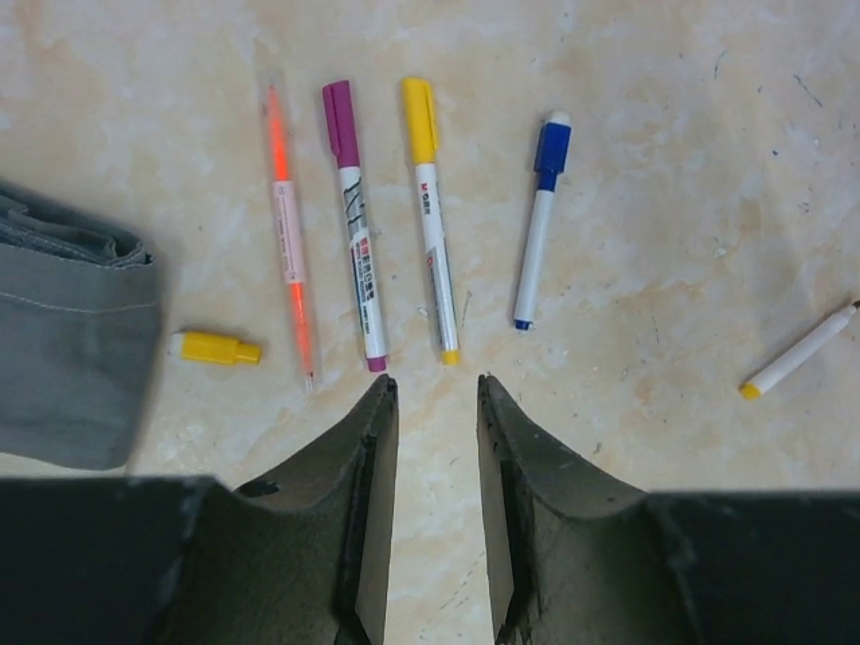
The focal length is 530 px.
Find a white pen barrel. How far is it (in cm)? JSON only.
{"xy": [535, 247], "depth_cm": 26.8}
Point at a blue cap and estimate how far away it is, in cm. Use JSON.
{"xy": [551, 157], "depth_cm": 26.0}
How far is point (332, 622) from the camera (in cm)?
7.0
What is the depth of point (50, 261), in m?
0.206
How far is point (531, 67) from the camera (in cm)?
26.6
